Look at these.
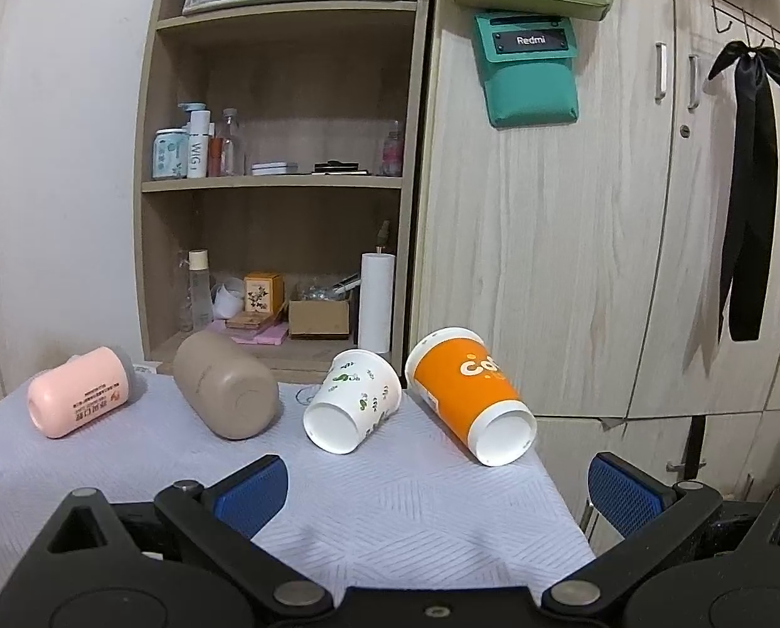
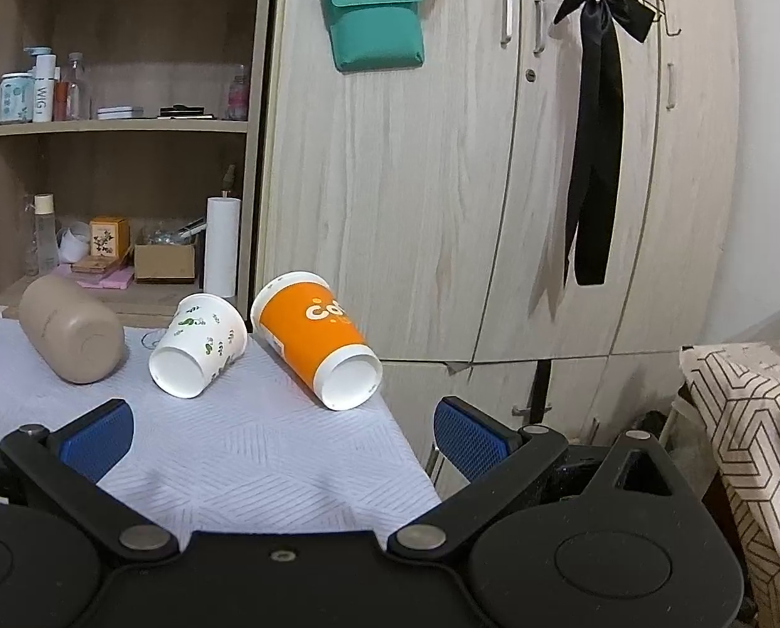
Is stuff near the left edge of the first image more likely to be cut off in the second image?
Yes.

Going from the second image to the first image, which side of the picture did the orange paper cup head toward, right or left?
Right.

